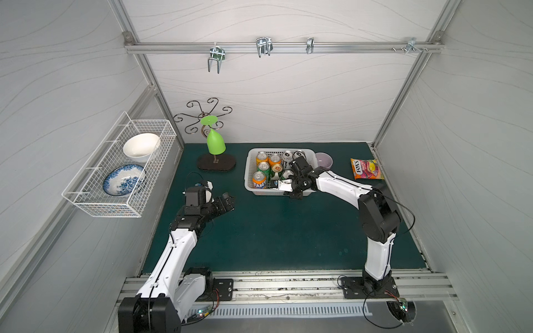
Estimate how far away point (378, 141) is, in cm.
124.8
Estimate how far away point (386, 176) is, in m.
1.161
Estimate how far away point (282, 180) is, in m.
0.837
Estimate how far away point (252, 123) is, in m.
1.188
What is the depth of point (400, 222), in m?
0.543
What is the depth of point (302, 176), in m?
0.758
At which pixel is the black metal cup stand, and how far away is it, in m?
(218, 162), 1.138 m
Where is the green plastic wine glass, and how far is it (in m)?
(216, 146), 0.955 m
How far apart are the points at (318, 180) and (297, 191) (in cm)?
16.9
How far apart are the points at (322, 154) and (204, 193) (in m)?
0.702
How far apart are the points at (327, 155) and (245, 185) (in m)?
0.491
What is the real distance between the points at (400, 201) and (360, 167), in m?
0.260
